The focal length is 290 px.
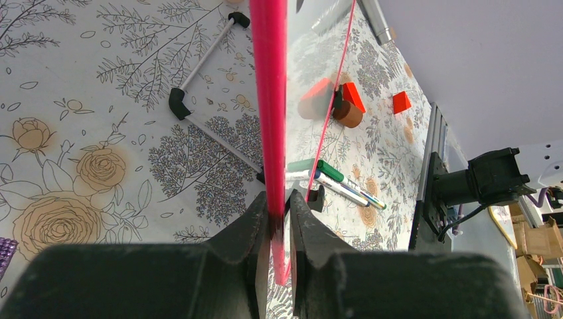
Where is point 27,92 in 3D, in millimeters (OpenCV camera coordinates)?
(-149, -41, 164)

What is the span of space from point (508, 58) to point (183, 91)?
747 mm

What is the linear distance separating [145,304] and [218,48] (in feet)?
0.94

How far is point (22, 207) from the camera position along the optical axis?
149mm

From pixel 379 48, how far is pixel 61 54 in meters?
0.57

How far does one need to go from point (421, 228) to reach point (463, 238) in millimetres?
219

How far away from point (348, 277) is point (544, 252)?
248.4 centimetres

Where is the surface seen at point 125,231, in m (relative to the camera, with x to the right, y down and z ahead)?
(-0.099, 0.043, 0.178)

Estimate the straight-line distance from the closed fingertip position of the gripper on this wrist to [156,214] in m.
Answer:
0.10

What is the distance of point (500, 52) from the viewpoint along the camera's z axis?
64.3 centimetres

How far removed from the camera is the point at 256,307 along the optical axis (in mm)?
79

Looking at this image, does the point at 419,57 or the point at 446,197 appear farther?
the point at 419,57

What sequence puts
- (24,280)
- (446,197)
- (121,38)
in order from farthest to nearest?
(446,197)
(121,38)
(24,280)

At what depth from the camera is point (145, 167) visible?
0.20 m

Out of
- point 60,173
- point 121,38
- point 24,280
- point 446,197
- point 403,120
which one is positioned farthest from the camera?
point 403,120

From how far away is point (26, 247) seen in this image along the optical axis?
146 mm

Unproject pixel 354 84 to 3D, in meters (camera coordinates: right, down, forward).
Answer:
(0.118, -0.129, 0.468)

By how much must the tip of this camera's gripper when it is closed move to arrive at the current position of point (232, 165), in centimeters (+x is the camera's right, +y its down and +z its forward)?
(-4.2, -1.6, 10.1)

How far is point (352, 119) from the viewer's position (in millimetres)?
385

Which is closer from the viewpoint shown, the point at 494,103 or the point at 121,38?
the point at 121,38

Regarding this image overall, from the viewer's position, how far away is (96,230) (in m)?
0.17

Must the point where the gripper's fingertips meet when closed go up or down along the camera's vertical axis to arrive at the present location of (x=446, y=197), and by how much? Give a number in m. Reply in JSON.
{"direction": "down", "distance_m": 0.047}

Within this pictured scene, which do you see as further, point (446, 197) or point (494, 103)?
point (494, 103)

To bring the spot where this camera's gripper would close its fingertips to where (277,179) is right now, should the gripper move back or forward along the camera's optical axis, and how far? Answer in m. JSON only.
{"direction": "back", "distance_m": 0.061}

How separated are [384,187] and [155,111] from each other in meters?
0.34

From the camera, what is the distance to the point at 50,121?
168 mm

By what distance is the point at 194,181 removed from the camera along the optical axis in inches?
8.73
